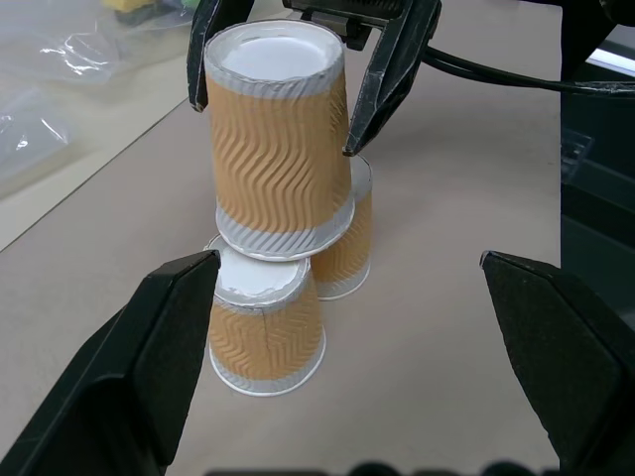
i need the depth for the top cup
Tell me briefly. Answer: Roughly 149 mm.
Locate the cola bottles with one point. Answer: I can't spot any cola bottles.
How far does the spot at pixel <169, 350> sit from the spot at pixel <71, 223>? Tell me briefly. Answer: Somewhere around 287 mm.
